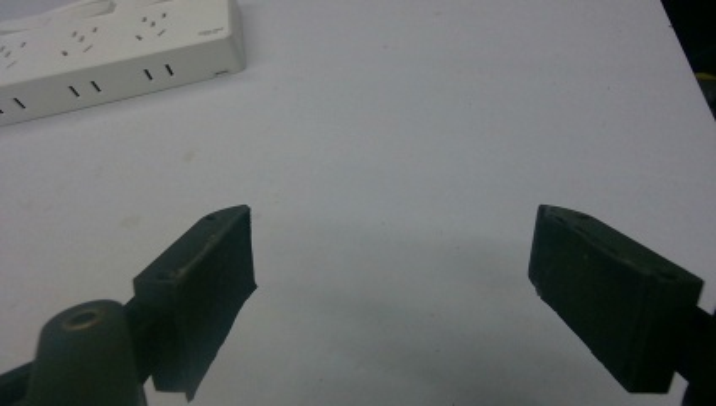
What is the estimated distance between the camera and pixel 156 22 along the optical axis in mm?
231

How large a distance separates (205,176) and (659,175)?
20.3 centimetres

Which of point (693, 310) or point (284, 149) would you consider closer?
point (693, 310)

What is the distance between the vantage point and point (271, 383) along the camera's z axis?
4.70 inches

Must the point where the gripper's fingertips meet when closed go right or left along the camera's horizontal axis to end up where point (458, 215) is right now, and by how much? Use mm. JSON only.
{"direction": "right", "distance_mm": 33}

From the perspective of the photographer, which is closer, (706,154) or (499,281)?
(499,281)

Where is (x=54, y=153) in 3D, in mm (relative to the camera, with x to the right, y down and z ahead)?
(-168, -27, 202)

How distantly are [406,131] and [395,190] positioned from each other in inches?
1.50

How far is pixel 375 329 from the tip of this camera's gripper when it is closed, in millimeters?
40

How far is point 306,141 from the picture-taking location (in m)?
0.187

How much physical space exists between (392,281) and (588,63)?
170 mm

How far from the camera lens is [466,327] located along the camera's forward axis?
124 millimetres

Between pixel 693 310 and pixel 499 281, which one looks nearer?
pixel 693 310

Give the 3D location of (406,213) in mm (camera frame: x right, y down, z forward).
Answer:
(20, 5, 154)

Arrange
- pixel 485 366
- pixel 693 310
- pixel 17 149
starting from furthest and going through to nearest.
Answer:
1. pixel 17 149
2. pixel 485 366
3. pixel 693 310

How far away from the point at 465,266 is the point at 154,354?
106 mm

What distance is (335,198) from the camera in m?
0.162

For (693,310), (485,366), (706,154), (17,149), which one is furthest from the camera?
(17,149)

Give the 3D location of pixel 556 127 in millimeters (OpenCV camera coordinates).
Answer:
(96, -36, 176)

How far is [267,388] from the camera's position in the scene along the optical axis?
11.9 centimetres

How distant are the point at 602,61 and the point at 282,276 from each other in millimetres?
205

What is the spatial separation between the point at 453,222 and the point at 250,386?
0.095 metres

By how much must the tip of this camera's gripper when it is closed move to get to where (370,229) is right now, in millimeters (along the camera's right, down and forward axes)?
(-3, 4, 39)

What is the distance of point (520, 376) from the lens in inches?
4.47

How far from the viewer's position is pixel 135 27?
0.751 ft

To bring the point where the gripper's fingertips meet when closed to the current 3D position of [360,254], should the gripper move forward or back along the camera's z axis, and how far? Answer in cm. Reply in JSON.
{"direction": "forward", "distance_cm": 3.2}

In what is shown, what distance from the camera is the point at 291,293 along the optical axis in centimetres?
13.8
